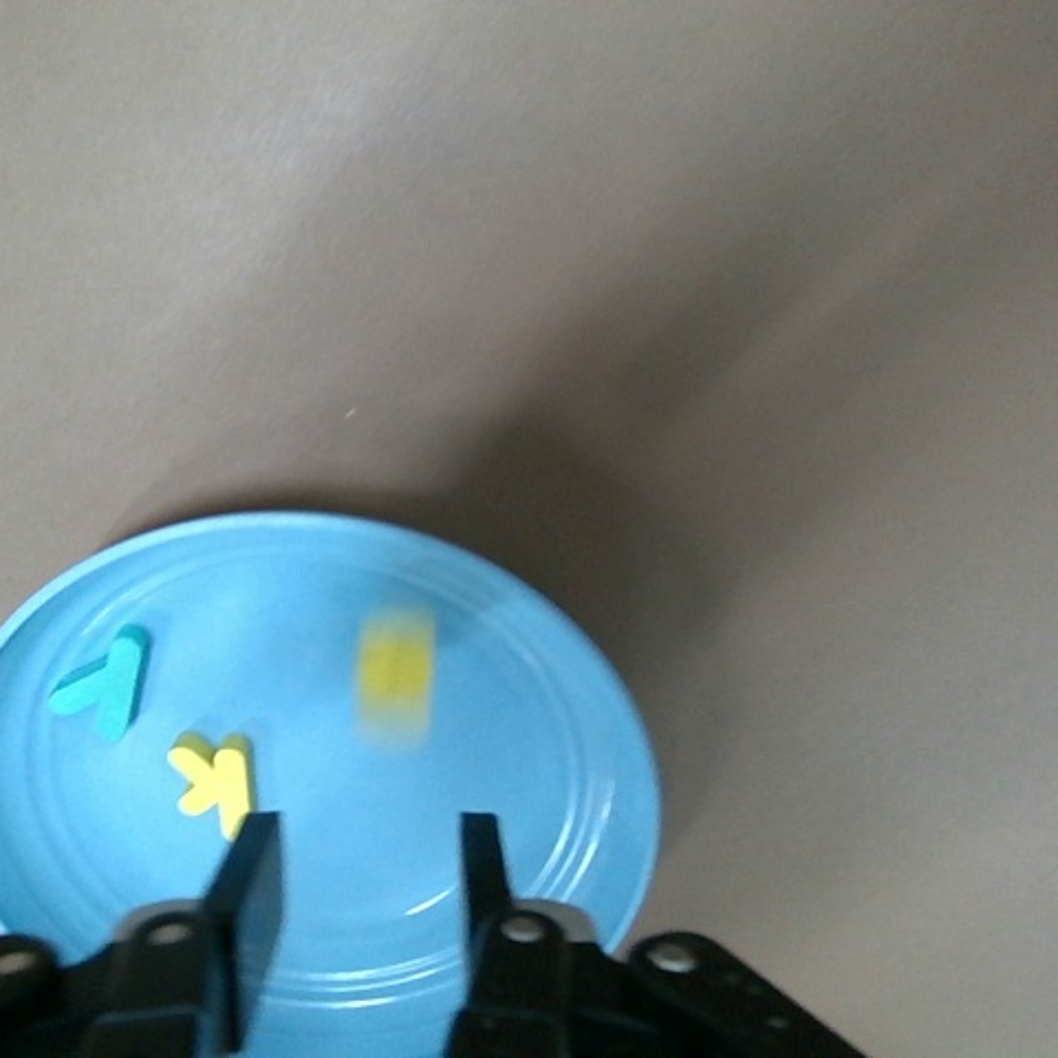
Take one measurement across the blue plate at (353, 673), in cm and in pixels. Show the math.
Physical size: about 19.1 cm
Edges: (6, 626), (623, 934)
Size in pixels = sqrt((623 - 6)^2 + (934 - 626)^2) = 690 px
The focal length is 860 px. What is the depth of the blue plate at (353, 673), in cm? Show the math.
Depth = focal length * physical size / size in pixels = 860 * 19.1 / 690 = 23.8 cm
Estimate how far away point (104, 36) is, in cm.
18.8
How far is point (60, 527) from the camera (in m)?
0.23
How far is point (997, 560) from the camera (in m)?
0.23
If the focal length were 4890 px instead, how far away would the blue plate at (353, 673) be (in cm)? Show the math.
Depth = focal length * physical size / size in pixels = 4890 * 19.1 / 690 = 135.4 cm
